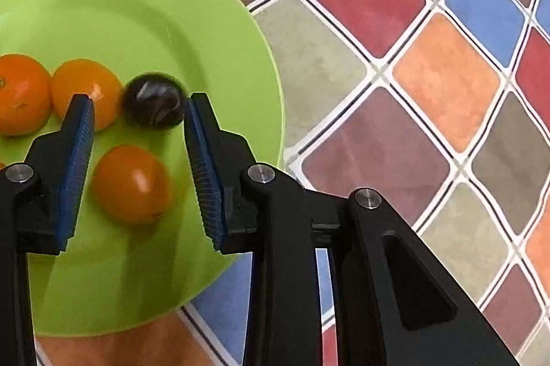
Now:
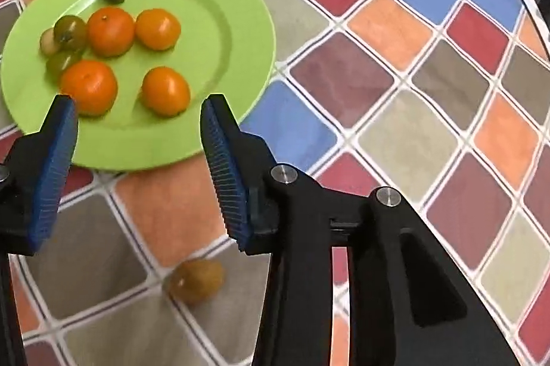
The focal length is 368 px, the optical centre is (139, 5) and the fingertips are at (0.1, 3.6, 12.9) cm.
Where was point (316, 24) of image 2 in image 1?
[347, 74]
